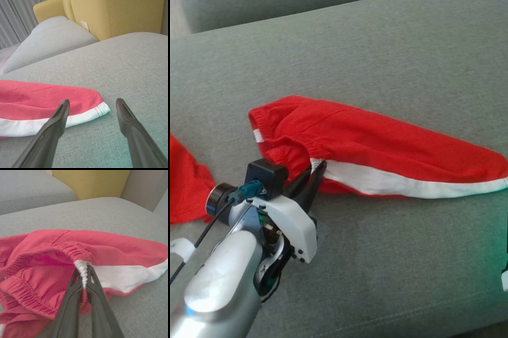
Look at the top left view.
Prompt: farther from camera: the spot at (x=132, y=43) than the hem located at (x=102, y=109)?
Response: Yes

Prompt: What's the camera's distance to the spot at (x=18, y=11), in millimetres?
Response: 3100 mm

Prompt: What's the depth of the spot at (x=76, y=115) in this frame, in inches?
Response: 6.4 in

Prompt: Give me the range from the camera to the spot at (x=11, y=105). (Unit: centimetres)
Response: 17.7 cm

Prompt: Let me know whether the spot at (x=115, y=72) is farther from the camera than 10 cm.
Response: Yes

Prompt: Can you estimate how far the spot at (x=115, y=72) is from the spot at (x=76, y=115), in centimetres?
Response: 12.0 cm

